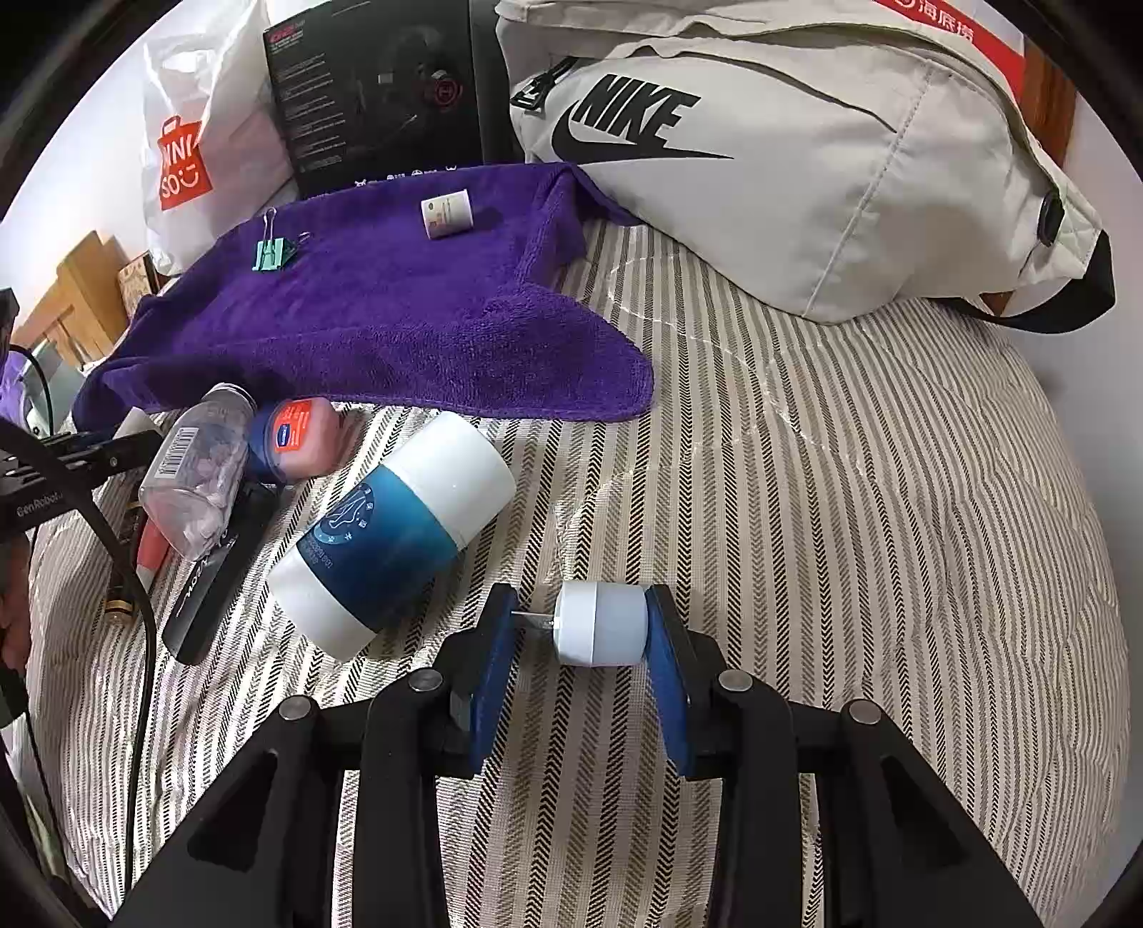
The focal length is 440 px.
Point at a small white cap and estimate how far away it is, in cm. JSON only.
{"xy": [601, 619], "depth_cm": 10.5}
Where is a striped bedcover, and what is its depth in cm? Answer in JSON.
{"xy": [863, 504], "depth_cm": 14.3}
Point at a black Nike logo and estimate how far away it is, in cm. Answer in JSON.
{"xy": [601, 108], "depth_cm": 19.5}
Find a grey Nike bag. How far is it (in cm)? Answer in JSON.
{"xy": [851, 168], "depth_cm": 12.3}
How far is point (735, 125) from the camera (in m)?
0.146
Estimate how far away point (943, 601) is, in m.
0.120
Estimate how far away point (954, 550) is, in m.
0.130
